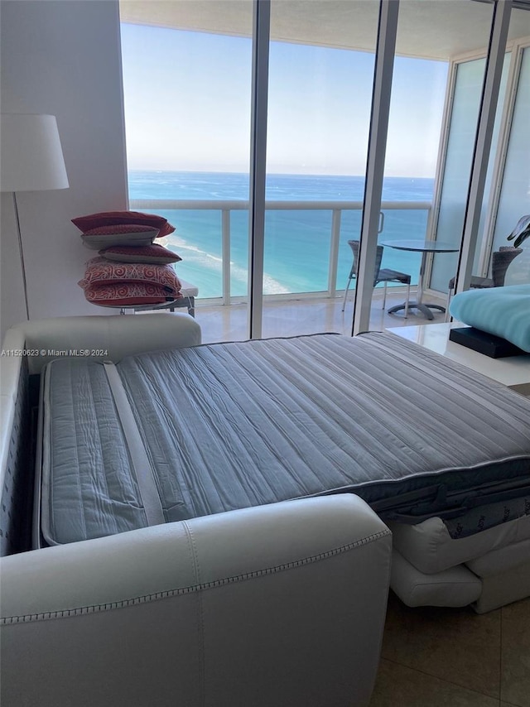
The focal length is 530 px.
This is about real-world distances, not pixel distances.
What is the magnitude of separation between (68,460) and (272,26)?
9.11 ft

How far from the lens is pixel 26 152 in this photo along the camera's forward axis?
217 cm

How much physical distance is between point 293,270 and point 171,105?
4.22 ft

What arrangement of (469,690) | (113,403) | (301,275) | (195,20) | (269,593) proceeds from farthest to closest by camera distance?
(301,275) > (195,20) > (113,403) > (469,690) > (269,593)

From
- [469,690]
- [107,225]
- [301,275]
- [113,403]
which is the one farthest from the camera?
[301,275]

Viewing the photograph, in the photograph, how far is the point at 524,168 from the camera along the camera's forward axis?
13.9 feet

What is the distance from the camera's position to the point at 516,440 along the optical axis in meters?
1.54

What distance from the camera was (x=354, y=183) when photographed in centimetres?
356

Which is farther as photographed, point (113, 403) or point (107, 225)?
point (107, 225)

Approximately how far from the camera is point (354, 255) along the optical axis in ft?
12.4

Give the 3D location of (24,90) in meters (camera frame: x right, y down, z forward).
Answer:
(-1.15, -1.25, 2.54)

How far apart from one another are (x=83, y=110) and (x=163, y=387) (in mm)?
1660

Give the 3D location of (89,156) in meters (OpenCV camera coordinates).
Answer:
(-0.90, -1.02, 2.74)

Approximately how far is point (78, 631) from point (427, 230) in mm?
3959

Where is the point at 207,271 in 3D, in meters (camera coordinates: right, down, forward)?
(-0.40, -0.57, 3.70)

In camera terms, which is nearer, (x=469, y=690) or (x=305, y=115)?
(x=469, y=690)

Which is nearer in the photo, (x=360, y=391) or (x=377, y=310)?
(x=360, y=391)

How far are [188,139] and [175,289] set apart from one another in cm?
111

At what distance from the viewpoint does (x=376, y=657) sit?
114 cm

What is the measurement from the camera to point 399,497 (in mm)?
1358

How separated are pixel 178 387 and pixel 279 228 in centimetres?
189

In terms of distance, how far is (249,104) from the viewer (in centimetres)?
312

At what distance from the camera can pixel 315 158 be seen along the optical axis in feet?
11.2
